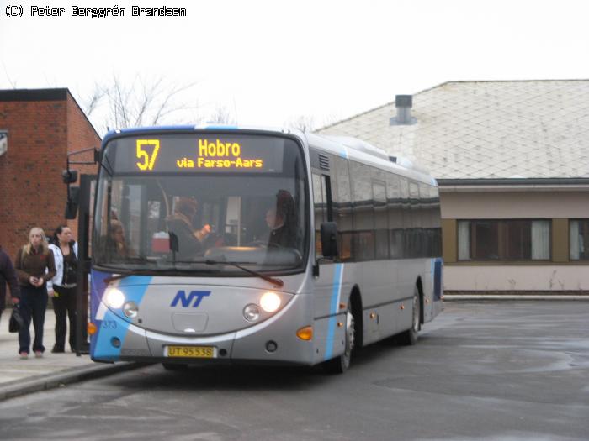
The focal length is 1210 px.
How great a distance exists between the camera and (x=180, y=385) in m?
13.3

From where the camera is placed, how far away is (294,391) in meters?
12.8

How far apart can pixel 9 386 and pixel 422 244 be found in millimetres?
9667

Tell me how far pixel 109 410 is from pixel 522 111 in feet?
123

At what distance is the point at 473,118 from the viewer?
4612 cm

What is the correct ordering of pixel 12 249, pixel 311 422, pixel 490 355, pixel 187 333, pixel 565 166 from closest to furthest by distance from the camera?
pixel 311 422 → pixel 187 333 → pixel 490 355 → pixel 12 249 → pixel 565 166

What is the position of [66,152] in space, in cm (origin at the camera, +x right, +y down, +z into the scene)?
(-552, -165, 2930)

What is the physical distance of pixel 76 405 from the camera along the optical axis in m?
11.4

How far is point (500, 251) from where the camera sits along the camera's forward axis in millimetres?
40625

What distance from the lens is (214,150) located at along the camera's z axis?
13.0 meters

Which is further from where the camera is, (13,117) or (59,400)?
(13,117)

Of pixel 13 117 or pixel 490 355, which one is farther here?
pixel 13 117

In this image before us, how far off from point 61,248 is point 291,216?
16.9ft

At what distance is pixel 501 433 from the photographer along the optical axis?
9.76 meters

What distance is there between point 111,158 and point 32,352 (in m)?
4.67

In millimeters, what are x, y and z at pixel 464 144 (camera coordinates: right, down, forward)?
(6111, -2729, 43531)

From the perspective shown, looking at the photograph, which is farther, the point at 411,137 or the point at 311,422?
the point at 411,137

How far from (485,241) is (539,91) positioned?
10.8 m

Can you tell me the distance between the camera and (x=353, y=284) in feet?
48.5

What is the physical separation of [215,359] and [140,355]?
807 millimetres

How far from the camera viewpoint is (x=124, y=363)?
1499 centimetres

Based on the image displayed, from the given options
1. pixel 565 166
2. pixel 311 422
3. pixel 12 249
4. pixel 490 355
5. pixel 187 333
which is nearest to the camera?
pixel 311 422

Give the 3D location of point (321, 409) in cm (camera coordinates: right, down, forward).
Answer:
(25, 175, 1117)
